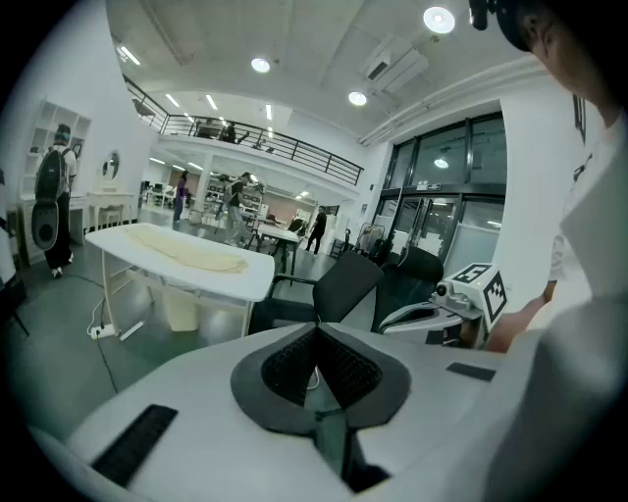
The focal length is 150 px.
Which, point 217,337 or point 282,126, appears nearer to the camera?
point 217,337

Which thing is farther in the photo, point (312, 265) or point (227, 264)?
point (312, 265)

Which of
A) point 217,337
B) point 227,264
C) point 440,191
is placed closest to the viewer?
point 227,264

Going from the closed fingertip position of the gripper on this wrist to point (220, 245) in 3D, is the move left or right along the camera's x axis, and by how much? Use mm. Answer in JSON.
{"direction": "left", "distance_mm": 704}

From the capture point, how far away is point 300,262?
12.799 ft

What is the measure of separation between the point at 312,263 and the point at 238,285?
3.560 metres

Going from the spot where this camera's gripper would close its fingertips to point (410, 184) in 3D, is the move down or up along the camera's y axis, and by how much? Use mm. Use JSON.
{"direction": "up", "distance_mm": 1908}

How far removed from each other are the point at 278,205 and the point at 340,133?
5048mm

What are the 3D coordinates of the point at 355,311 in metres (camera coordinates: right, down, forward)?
(0.662, 0.995, 2.272)

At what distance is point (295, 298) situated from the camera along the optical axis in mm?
2165

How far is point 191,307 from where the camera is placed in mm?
899

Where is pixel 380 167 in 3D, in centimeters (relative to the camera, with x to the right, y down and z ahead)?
(216.7, -277.7, 433.1)

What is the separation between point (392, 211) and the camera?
3965mm

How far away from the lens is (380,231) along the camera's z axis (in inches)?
151.03

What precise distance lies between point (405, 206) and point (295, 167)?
3.652 metres

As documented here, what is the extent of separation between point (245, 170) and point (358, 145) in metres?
4.818

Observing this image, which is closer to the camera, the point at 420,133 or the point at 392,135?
the point at 420,133

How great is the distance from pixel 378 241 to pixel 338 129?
4.708m

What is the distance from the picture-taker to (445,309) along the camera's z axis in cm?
16.1

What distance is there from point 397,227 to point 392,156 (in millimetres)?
2724

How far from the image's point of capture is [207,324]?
1.085 meters

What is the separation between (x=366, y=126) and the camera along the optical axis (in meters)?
4.465

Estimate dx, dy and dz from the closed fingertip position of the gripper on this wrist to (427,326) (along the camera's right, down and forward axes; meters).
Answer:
(0.121, 0.035, 0.026)

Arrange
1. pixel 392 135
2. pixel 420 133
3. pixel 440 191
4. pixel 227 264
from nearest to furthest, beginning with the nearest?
pixel 227 264, pixel 440 191, pixel 420 133, pixel 392 135

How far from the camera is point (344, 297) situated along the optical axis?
2.598ft

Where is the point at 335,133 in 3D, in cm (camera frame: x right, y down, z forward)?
(77.6, -452.3, 485.2)

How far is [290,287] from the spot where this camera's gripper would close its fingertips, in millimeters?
2422
